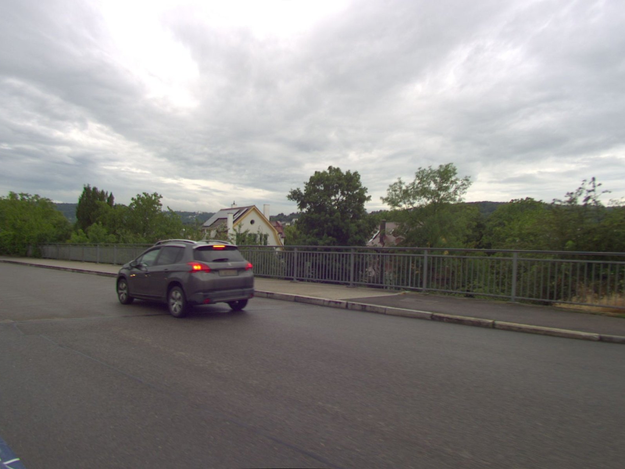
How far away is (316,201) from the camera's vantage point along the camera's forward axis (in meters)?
32.6

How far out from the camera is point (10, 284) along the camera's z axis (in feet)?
44.2

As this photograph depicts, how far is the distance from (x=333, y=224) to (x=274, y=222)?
25629 millimetres

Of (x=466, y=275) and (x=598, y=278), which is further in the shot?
(x=466, y=275)

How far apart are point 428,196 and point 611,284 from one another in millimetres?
26518

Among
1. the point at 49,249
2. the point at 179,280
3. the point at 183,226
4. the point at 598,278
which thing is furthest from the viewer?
the point at 183,226

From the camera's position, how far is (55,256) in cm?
2767

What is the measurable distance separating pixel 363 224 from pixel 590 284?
24.7 metres

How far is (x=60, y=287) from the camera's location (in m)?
12.6

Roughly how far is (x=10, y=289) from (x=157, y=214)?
24.1 meters

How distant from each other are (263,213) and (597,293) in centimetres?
4116

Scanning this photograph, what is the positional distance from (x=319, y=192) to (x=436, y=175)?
10.6 m

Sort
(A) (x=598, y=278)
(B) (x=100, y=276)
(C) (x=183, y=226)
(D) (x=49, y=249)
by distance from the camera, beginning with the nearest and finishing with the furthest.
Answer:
(A) (x=598, y=278)
(B) (x=100, y=276)
(D) (x=49, y=249)
(C) (x=183, y=226)

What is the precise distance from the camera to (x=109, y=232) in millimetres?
33131

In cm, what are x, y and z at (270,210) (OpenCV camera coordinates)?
(-540, -295, 4913)

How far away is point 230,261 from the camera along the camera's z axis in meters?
7.00

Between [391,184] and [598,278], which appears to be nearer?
[598,278]

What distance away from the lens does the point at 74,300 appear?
9.76m

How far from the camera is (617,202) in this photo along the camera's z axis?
11.6 meters

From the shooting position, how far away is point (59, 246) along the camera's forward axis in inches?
1147

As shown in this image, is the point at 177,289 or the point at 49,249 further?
the point at 49,249

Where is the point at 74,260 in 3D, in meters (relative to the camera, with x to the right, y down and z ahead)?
(-16.19, 1.71, 25.60)

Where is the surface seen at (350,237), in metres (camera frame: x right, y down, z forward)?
(3.06, 0.25, 32.14)
